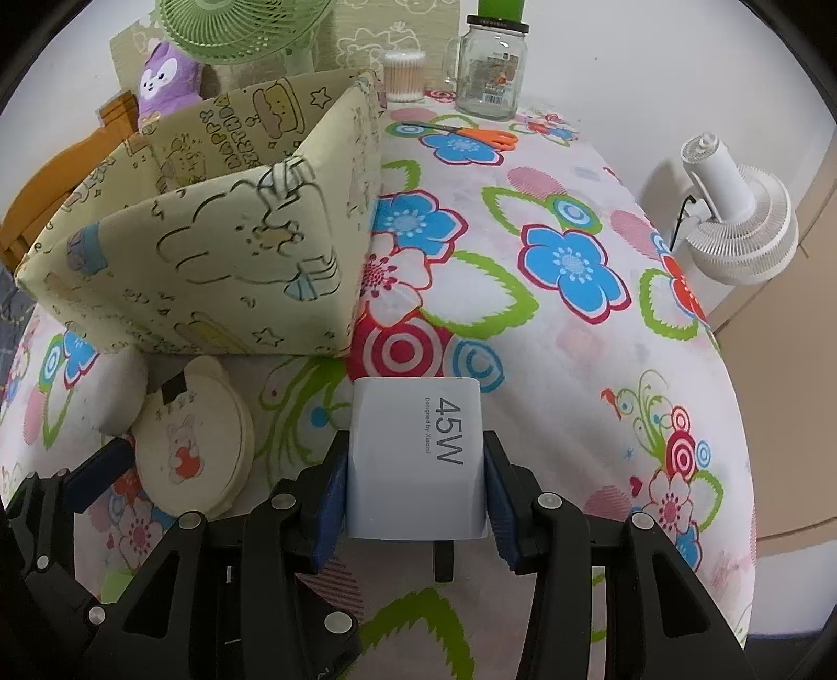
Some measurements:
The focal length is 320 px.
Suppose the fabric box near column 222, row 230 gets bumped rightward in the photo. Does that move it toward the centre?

Yes.

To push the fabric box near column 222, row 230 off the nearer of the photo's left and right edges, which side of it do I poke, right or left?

Right.

